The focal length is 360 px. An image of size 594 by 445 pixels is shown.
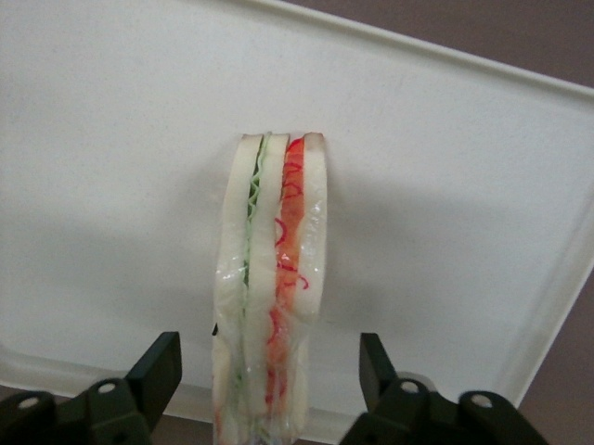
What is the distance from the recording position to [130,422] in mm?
87

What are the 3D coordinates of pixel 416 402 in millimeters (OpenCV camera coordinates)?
(33, 50, 101)

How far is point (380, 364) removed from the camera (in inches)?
4.85

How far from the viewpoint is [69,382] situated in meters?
0.251

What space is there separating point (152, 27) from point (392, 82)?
12.9 centimetres

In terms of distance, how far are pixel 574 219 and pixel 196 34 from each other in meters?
0.244

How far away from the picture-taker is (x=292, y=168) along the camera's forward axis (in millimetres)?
180

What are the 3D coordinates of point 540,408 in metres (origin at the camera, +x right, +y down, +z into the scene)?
(0.177, 0.133, 0.263)

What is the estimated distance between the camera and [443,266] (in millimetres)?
228

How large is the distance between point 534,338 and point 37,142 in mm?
336

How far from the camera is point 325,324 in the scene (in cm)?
24.0

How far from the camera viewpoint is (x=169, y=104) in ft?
0.648

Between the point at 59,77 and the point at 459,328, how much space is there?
285 mm

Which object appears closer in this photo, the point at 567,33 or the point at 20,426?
the point at 20,426

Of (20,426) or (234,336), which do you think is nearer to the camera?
(20,426)

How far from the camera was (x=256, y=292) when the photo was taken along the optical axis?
15.5 cm

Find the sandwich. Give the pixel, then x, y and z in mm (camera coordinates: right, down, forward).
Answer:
(270, 287), at (-13, 26, 156)
